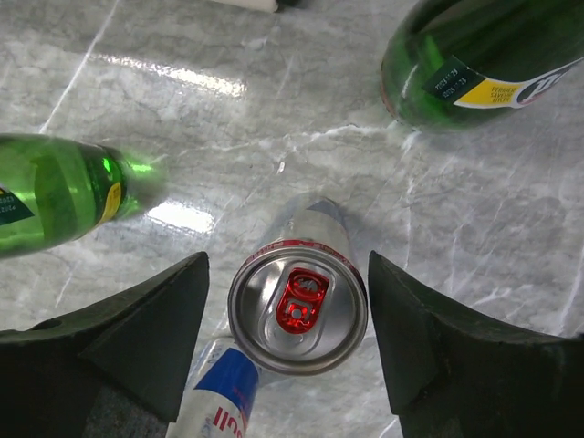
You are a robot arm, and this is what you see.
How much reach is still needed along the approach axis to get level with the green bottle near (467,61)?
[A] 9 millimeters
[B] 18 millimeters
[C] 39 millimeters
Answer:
C
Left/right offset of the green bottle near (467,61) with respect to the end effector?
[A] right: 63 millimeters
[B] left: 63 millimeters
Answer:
A
